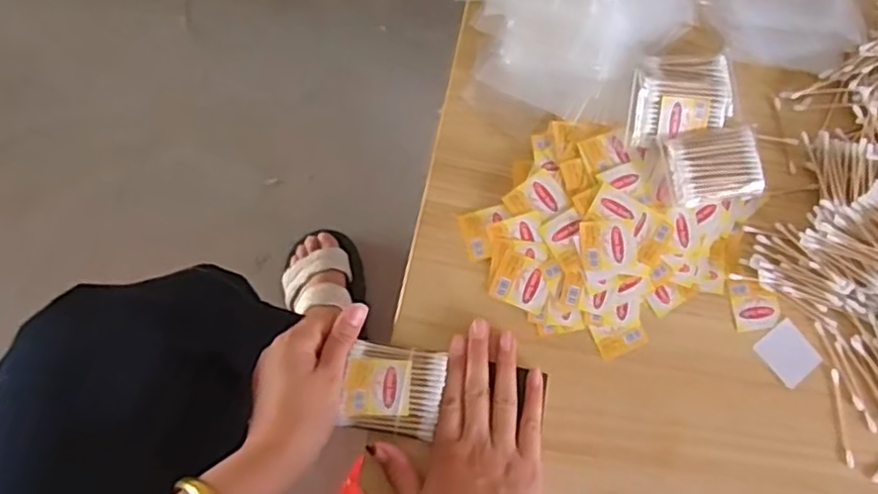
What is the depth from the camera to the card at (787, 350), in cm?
51.1
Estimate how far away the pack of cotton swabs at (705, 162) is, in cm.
52.4
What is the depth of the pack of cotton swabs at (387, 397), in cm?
47.1
